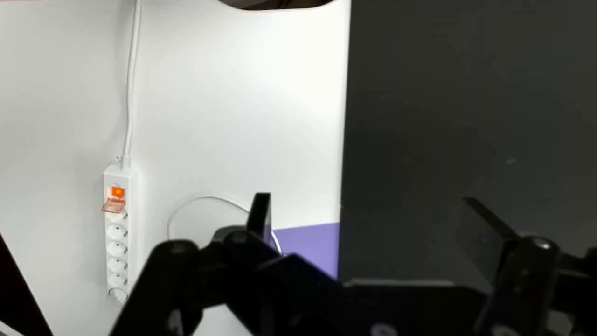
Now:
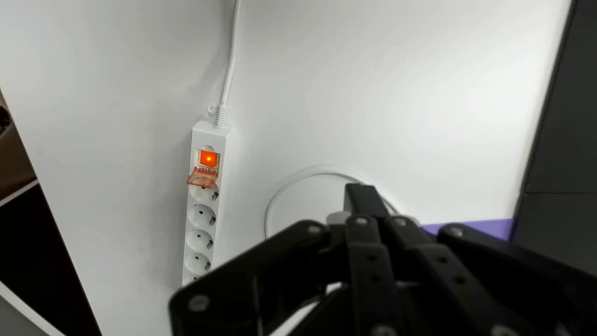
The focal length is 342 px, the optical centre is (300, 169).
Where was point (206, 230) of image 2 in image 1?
[122, 241]
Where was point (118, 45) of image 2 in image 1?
[44, 114]
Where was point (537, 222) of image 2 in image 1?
[355, 223]
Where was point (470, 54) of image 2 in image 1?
[291, 119]
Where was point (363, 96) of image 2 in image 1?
[225, 146]
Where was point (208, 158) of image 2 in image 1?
[117, 192]
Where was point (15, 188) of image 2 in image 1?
out of view
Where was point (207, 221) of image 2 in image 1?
[122, 234]
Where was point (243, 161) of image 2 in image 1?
[146, 190]
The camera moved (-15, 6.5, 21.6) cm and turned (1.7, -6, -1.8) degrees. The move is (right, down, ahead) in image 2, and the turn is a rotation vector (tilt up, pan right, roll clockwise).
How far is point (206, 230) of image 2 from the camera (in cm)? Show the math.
In image 1: (122, 241)
Lens distortion: small
With the camera's turn undone = (122, 241) rotated by (-1.7, 6, 1.8) degrees = (162, 243)
Shift in x = 162 - 206 = -44 px
Pixels from centre = 162 - 300 = -138 px
Depth = (focal length × move right - pixels from centre × move ahead) / shift = (342 × (-15) - (-138) × 21.6) / (-44) = (-5130 - (-2980.8)) / (-44) = -2149.2 / (-44) = 48.8 cm
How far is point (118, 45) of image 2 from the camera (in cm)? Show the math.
In image 1: (44, 114)
Lens distortion: small
With the camera's turn undone = (44, 114) rotated by (-1.7, 6, 1.8) degrees = (98, 121)
Shift in y = 121 - 45 = 76 px
Pixels from centre = 121 - 169 = -48 px
Depth = (focal length × move down - pixels from centre × move ahead) / shift = (342 × 6.5 - (-48) × 21.6) / 76 = (2223 - (-1036.8)) / 76 = 3259.8 / 76 = 42.9 cm
